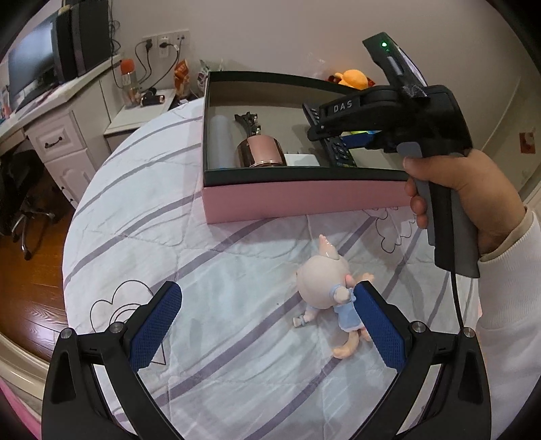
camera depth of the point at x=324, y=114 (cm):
16
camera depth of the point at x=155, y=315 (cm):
8
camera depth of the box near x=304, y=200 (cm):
17
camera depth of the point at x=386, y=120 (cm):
12
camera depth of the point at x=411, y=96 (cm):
9
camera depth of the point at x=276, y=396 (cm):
10
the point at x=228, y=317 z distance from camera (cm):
13
